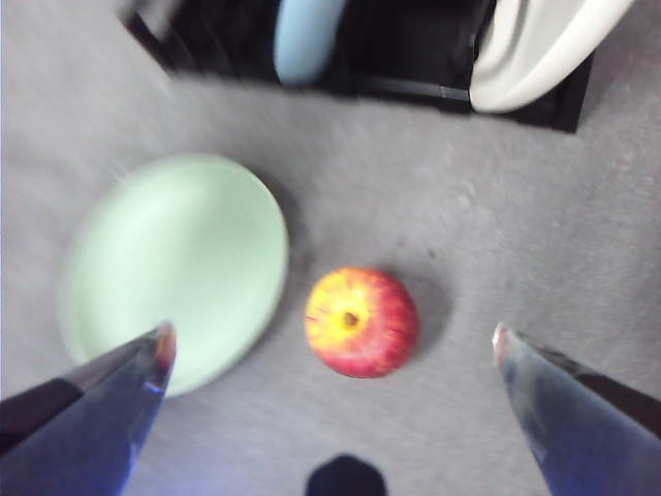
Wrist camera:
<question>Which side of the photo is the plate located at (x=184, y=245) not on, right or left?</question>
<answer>right</answer>
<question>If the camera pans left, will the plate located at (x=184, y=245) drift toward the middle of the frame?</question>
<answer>yes</answer>
